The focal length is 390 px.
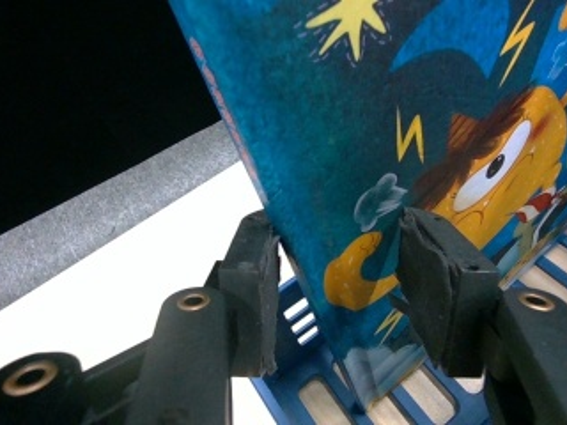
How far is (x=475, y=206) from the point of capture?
115 millimetres

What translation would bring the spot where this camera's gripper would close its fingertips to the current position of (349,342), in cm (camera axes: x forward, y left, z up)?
(0.7, -0.5, -3.2)

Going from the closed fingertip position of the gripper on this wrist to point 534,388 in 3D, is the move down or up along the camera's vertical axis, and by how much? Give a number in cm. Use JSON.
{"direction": "down", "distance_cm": 1.7}

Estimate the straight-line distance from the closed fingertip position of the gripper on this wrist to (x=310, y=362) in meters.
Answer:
0.130

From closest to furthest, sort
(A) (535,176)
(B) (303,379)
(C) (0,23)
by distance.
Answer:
(A) (535,176) < (B) (303,379) < (C) (0,23)

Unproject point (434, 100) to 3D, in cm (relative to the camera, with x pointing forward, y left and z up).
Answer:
(7.4, -3.0, 2.2)

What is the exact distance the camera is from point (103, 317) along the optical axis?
269 millimetres

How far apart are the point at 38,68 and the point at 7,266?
645 millimetres

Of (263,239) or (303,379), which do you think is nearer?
(263,239)

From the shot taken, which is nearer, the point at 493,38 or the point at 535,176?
the point at 493,38

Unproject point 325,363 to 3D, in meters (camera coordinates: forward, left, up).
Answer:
(0.214, -0.024, -0.085)

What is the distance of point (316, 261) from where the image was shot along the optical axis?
0.084 m

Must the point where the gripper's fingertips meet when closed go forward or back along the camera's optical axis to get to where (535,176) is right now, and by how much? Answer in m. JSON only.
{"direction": "forward", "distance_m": 0.025}

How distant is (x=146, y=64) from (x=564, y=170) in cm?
100.7

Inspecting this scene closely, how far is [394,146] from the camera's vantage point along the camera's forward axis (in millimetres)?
76

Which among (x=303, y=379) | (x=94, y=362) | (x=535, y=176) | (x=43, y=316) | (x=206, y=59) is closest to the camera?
(x=206, y=59)

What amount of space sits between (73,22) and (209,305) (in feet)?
3.222

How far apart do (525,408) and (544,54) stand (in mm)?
76

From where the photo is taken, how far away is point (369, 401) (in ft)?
0.616

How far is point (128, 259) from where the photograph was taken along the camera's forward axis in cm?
29.6

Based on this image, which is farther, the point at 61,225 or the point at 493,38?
the point at 61,225

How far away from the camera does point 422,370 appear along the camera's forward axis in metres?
0.204

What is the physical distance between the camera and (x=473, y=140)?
8.9 centimetres

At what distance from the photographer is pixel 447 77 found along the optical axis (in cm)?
7.2

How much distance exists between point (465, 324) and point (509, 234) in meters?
0.111

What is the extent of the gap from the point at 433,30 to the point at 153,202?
50.10 inches

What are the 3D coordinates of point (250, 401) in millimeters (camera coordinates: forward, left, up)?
(217, 18, -106)
